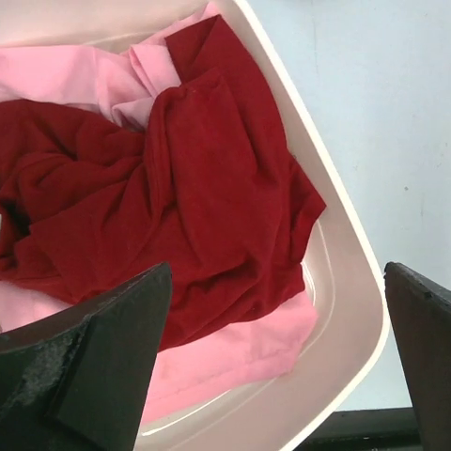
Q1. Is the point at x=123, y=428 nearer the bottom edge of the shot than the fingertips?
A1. Yes

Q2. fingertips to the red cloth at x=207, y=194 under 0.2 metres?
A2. Yes

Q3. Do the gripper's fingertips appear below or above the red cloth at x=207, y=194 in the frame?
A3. Below

